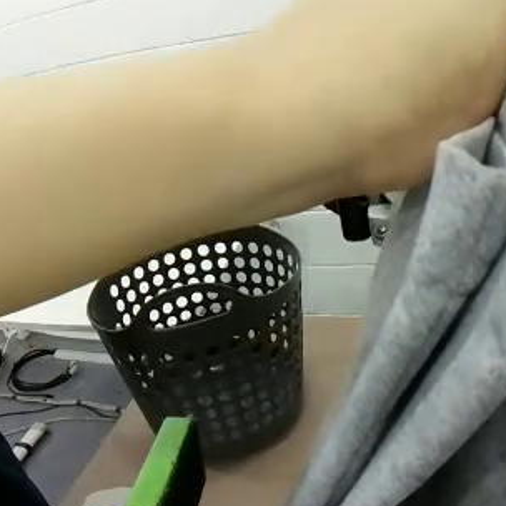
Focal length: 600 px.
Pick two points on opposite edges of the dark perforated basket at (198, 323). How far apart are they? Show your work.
Physical size ≈ 19.4 cm
Edges: (127, 382), (300, 317)
Apparent size = √((300 - 127)² + (382 - 317)²) = 185 px
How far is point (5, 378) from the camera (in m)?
2.34
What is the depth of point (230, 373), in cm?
59.2
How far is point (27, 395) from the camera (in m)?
2.23
